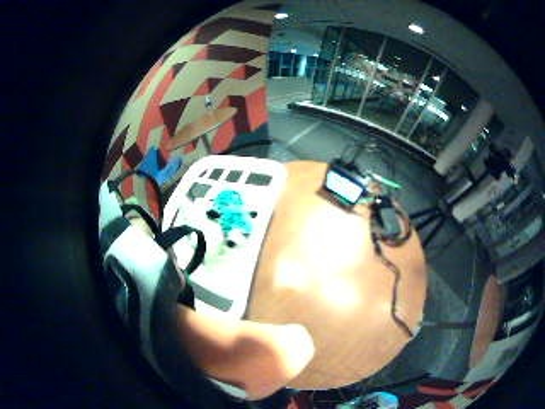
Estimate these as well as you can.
Question: what depth is the point at <258, 266> at
Answer: 31.3 cm

Question: Work out which of the point at <322, 290> and the point at <331, 239> is closer to the camera.
Answer: The point at <322, 290>

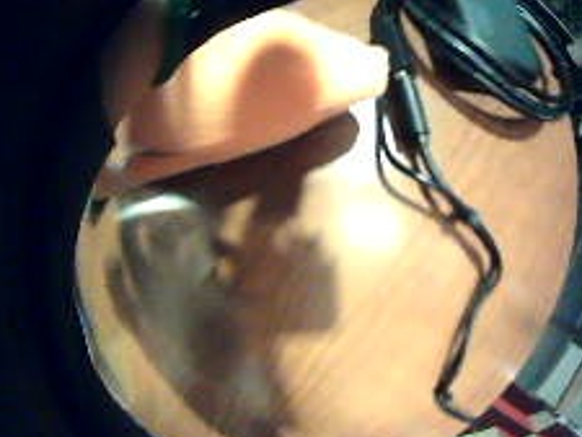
Question: what depth is the point at <435, 277> at
Answer: 9.8 cm

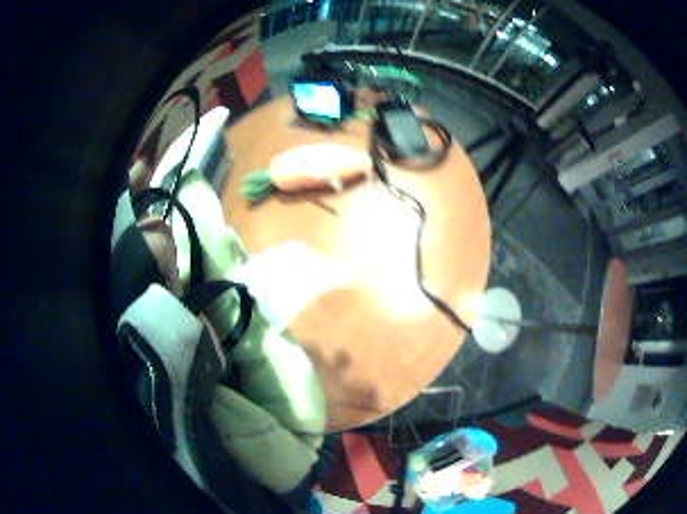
Question: what depth is the point at <422, 259> at
Answer: 25.8 cm

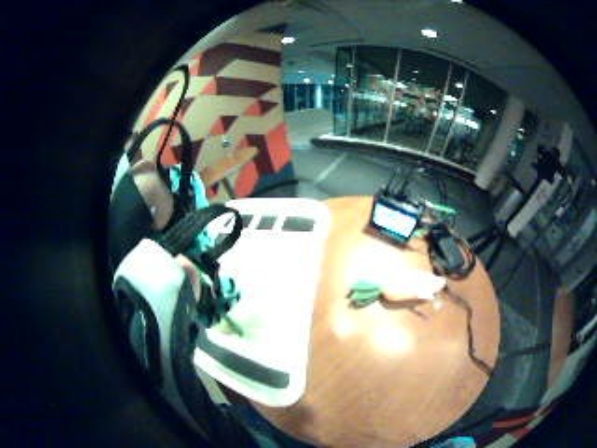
Question: what depth is the point at <385, 327> at
Answer: 27.6 cm

